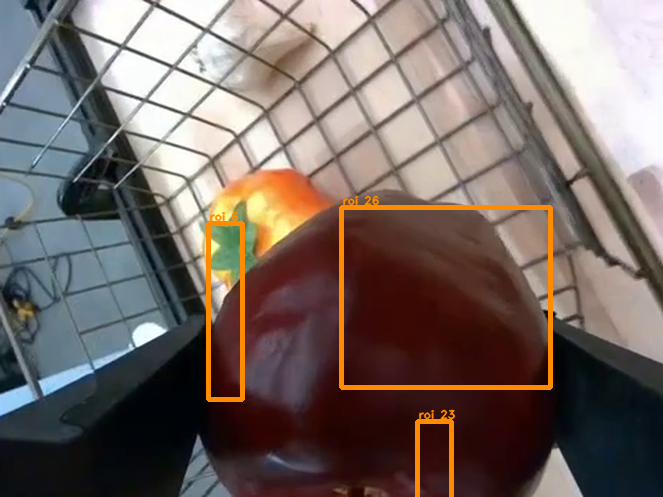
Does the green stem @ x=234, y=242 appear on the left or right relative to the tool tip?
Left.
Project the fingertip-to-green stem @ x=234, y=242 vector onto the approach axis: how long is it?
0.123 m more.
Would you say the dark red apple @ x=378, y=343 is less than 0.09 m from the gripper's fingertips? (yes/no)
Yes
